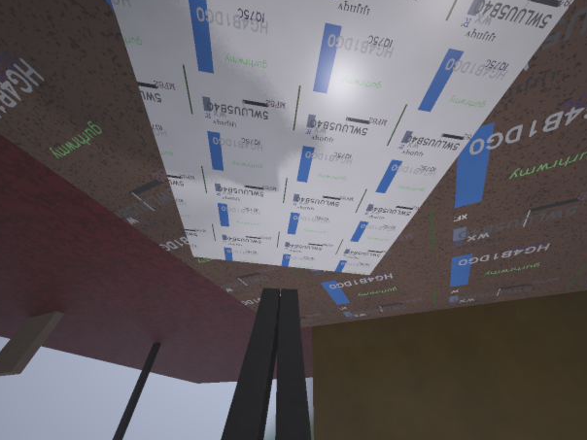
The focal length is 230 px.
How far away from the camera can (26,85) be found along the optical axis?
137 millimetres

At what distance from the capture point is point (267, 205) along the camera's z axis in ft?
0.652

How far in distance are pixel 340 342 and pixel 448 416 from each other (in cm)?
22.7

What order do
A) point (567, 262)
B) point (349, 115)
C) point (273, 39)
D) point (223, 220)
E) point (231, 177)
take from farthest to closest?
point (567, 262) > point (223, 220) > point (231, 177) > point (349, 115) > point (273, 39)

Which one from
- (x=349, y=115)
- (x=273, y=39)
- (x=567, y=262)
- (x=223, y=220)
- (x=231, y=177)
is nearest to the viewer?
(x=273, y=39)

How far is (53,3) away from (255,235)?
0.184 meters

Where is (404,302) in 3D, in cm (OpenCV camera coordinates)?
(16.2, 12.1, 32.7)

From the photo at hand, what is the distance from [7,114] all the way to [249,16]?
0.562 feet

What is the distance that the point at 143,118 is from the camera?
149mm

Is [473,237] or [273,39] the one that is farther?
[473,237]

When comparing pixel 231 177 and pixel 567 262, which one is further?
pixel 567 262

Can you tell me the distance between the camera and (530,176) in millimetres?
168

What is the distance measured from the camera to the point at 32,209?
1.145 metres

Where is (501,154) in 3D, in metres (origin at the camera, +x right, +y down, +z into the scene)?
(0.145, -0.045, 0.156)

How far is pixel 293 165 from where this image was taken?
0.169 meters

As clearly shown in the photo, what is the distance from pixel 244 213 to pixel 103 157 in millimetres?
110

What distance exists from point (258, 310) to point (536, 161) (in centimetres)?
21.4

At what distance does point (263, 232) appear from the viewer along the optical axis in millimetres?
225

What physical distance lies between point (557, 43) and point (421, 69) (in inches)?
2.53

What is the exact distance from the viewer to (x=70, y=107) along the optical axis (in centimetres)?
14.5

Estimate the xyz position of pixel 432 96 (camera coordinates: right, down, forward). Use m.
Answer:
(0.081, -0.072, 0.132)

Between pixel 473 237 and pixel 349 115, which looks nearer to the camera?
pixel 349 115

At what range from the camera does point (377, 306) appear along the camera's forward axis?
1.114 ft
